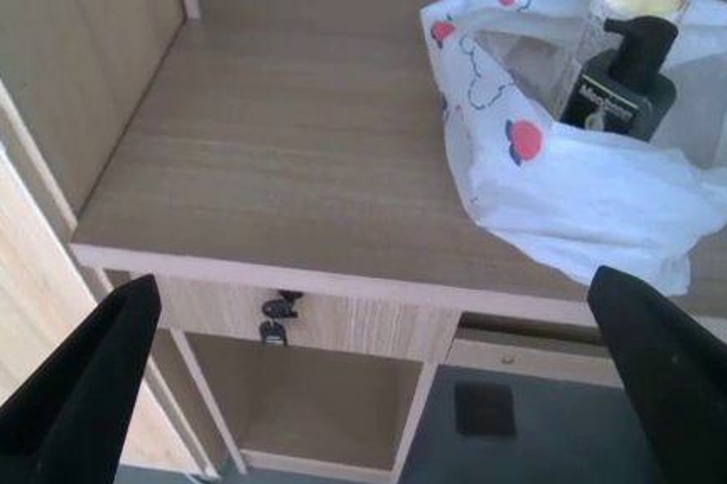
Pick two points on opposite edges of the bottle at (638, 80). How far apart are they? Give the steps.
Real size ≈ 6.4 cm
Endpoints: (590, 60), (676, 97)
Size in pixels = √((676 - 590)² + (97 - 60)²) = 94 px
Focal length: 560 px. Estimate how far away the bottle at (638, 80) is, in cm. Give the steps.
Depth = focal length × real size / size in pixels = 560 × 6.4 / 94 = 38.1 cm
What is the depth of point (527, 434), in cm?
109.2
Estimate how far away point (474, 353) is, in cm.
52.3
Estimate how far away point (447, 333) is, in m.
0.498
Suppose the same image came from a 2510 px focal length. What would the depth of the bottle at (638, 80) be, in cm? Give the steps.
Depth = focal length × real size / size in pixels = 2510 × 6.4 / 94 = 170.9 cm
